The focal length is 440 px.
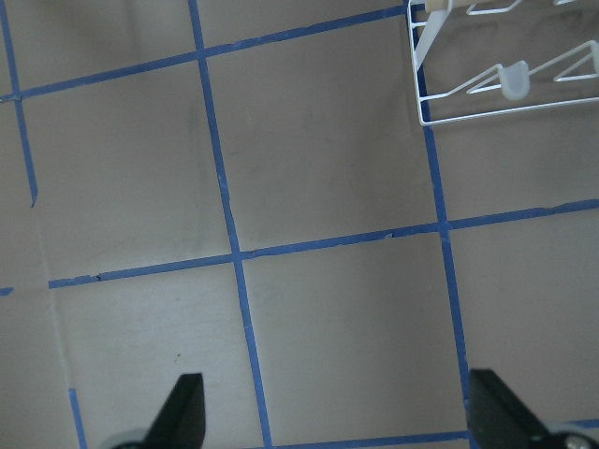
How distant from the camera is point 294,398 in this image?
51.5 cm

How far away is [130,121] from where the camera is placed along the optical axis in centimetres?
52.0

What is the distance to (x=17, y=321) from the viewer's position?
1.838 feet

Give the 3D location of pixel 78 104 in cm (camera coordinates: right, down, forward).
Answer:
(-27.1, -14.6, 52.8)

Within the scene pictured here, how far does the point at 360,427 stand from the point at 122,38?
0.536 meters

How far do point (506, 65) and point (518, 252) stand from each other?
0.198 metres

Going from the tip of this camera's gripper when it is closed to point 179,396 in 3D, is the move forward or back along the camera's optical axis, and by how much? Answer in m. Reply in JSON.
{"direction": "back", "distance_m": 0.032}

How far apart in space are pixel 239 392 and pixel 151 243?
209 mm

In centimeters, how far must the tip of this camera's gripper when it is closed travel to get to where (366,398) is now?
37.7

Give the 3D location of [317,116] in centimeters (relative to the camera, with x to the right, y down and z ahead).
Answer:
(1.8, -12.1, 48.9)

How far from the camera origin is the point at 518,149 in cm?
46.1

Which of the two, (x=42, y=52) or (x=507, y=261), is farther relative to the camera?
(x=42, y=52)

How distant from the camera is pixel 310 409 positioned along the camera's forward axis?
513mm

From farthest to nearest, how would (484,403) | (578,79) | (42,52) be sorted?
(42,52), (578,79), (484,403)

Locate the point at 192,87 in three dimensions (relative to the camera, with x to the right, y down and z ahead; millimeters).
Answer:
(-127, -160, 507)

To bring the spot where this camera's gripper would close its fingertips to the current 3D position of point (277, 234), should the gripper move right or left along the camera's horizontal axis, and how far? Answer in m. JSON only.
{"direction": "left", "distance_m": 0.039}

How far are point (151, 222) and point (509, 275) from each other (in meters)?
0.414

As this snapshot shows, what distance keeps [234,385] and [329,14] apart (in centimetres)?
44.3

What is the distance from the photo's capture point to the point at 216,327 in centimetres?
52.3

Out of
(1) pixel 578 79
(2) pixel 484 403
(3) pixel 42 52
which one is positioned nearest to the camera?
(2) pixel 484 403

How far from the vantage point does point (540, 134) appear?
45.7 centimetres

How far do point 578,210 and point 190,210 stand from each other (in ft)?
1.405

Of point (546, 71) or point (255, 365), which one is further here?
point (255, 365)

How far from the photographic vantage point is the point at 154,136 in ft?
1.697

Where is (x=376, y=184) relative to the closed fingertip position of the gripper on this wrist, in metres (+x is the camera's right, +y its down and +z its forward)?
(0.072, -0.102, 0.325)

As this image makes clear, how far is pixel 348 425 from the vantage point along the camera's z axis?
508 mm

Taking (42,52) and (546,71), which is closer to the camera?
(546,71)
